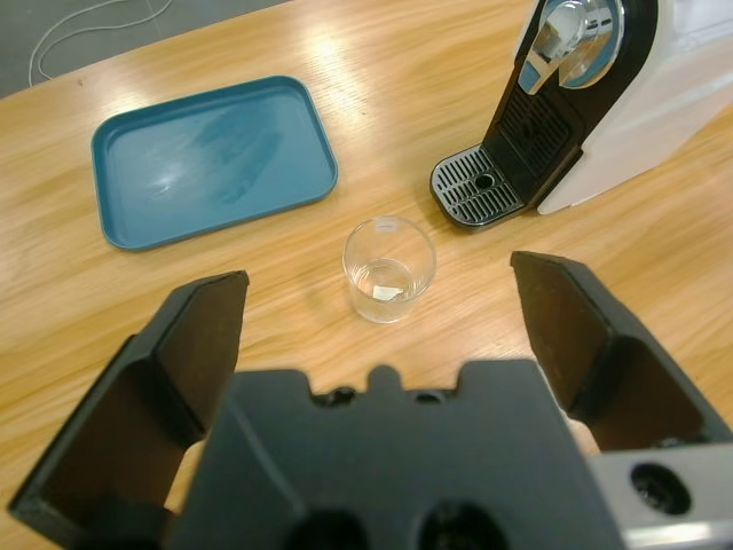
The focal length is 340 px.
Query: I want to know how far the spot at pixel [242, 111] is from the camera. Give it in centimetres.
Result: 38.6
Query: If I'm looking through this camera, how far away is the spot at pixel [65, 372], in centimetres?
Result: 29.7
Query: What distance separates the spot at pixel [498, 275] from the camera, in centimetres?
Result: 34.2
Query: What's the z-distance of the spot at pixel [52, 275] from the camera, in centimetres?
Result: 32.2
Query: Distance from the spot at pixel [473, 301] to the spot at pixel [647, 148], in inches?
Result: 8.3
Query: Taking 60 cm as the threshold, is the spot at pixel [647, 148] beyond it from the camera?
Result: no
